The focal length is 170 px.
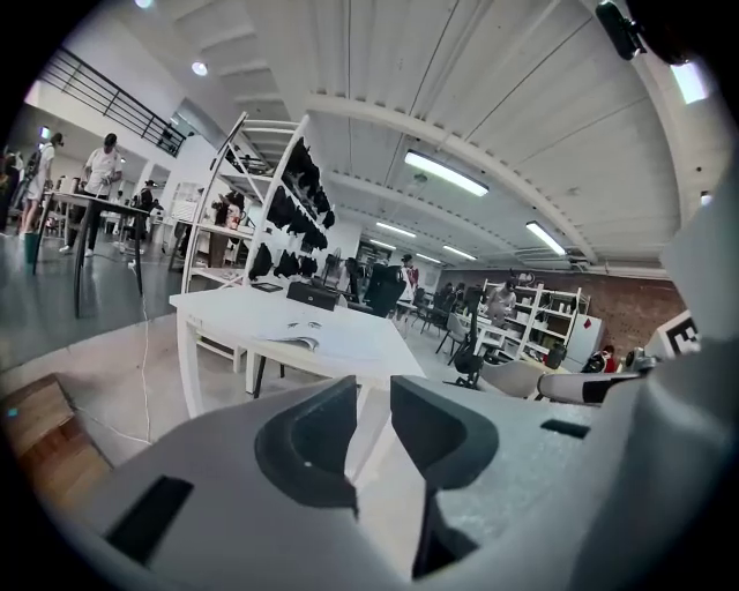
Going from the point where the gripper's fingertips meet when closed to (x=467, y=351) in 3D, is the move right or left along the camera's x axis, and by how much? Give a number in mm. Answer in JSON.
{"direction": "right", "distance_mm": 928}

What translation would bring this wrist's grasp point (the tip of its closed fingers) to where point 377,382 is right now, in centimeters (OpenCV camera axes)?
(0.4, 15.9, 27.2)

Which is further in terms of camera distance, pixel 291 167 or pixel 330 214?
pixel 330 214

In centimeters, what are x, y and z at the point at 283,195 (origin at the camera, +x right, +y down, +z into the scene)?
(-61.3, -67.5, 104.4)

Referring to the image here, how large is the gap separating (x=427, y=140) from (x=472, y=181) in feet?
2.495

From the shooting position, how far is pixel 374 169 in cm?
281.5

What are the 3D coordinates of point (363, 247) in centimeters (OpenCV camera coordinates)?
(-23.2, -120.8, 457.0)

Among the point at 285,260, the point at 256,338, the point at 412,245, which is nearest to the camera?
the point at 256,338

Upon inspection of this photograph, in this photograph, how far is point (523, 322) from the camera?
3395 mm

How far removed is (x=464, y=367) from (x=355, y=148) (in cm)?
339.4

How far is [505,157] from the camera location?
1.511 metres

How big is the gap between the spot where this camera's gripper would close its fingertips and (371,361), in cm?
34.9

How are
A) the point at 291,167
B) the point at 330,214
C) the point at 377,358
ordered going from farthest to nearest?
the point at 330,214 → the point at 291,167 → the point at 377,358

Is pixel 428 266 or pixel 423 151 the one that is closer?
pixel 423 151

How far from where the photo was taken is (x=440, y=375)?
2060 mm

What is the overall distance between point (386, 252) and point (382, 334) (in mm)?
4145

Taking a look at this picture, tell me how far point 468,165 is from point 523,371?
256.5cm

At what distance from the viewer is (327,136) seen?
2.145 m

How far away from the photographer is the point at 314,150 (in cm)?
228.2

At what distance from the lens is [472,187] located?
1898mm

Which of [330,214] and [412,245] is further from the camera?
[412,245]

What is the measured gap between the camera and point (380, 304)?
1581mm

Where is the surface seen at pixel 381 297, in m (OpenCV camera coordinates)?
(0.091, 0.043, 1.601)

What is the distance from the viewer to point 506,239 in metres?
3.631

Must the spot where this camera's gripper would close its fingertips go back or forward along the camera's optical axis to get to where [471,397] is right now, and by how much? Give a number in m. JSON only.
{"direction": "back", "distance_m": 0.051}

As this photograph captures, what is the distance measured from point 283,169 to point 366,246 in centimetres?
365.6

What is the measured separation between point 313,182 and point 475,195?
2.709 meters
